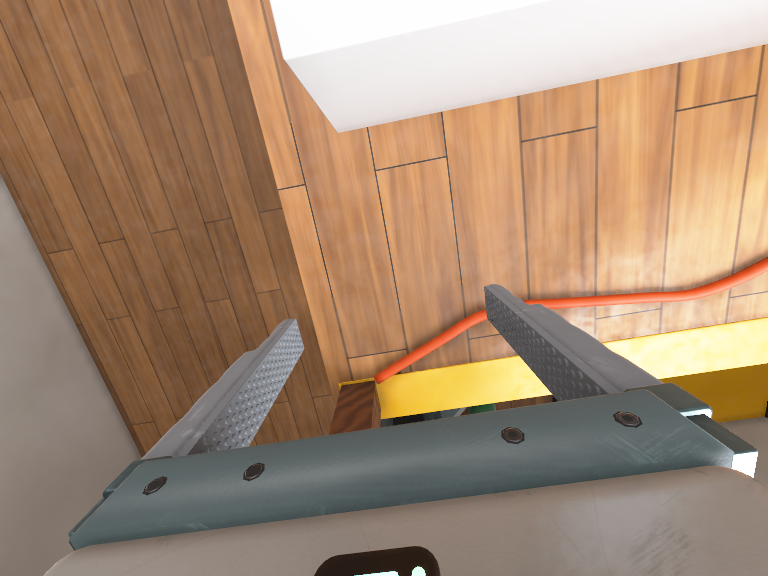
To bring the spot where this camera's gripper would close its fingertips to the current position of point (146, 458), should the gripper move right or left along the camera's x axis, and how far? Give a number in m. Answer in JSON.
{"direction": "left", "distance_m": 0.081}

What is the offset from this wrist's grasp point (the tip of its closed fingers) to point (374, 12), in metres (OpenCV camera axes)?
(-0.012, -0.229, 0.019)

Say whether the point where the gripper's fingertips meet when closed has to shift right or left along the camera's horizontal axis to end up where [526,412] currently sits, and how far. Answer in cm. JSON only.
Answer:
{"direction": "right", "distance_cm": 2.9}

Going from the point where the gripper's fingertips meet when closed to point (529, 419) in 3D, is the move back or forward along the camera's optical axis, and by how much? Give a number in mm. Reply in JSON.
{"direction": "back", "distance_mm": 139}

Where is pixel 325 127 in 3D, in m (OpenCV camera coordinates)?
(-0.094, -0.259, 0.484)

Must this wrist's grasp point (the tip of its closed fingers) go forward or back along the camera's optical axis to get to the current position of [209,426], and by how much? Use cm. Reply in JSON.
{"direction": "back", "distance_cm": 10.0}

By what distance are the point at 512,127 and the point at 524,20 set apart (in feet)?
0.834

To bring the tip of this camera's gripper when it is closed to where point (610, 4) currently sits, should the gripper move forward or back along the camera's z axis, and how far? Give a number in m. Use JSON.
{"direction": "forward", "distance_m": 0.039}

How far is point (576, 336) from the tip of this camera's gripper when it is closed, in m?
0.114

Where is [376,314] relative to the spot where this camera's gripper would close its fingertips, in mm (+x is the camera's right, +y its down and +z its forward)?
(-19, 29, 364)

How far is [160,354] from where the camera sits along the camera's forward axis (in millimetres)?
1431

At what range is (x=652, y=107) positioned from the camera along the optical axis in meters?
0.470

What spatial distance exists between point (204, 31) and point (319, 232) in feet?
3.658

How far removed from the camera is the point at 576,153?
0.489 metres

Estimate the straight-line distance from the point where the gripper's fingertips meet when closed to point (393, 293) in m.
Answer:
0.352

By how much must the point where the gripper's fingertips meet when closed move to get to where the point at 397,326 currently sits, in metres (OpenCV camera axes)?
(0.021, 0.053, 0.370)

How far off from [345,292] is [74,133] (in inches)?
56.15

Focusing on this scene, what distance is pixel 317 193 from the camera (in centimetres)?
51.2

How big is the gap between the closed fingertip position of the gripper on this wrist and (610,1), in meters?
0.309

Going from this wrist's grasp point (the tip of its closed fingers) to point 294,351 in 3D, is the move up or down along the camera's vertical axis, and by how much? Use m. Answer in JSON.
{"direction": "down", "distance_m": 0.020}
